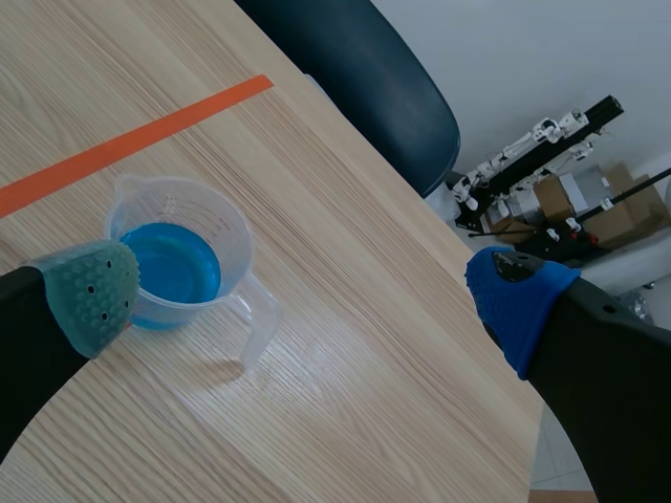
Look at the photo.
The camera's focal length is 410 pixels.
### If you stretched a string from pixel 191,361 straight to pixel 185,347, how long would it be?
1.2 cm

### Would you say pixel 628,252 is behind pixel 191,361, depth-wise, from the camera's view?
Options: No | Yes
Yes

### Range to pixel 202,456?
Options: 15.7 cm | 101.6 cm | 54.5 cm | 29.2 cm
29.2 cm

